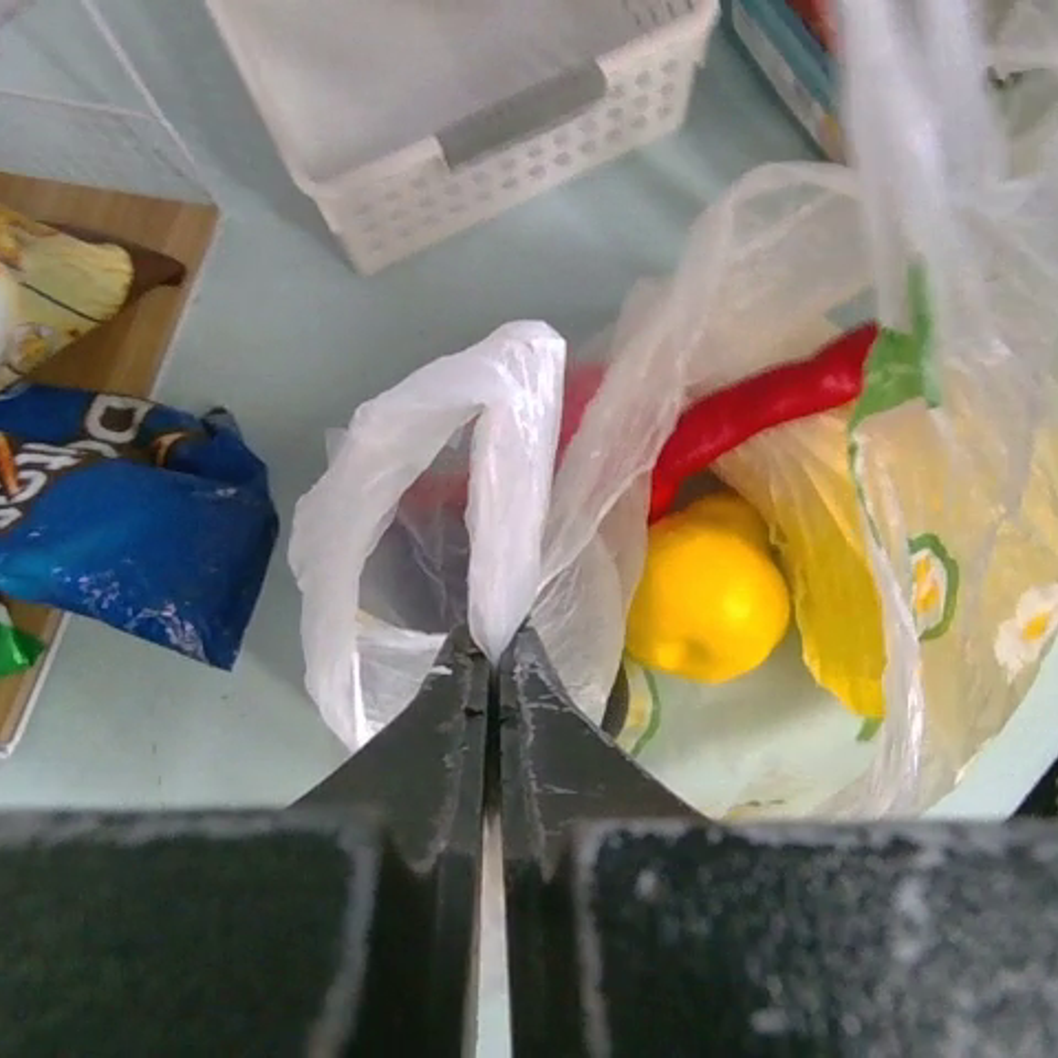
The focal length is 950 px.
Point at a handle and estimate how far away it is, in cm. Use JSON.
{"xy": [552, 100], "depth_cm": 42.2}
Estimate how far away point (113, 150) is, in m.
0.54
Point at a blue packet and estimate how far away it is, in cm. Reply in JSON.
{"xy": [78, 497], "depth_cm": 37.4}
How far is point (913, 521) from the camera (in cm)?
22.9
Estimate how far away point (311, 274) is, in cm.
50.1
